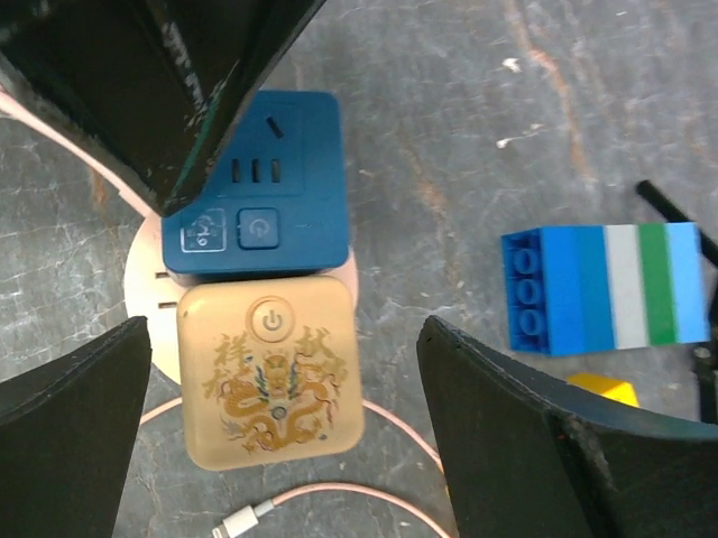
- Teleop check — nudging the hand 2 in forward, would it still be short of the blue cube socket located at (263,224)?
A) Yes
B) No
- B)
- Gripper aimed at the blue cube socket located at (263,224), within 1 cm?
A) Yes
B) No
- B)
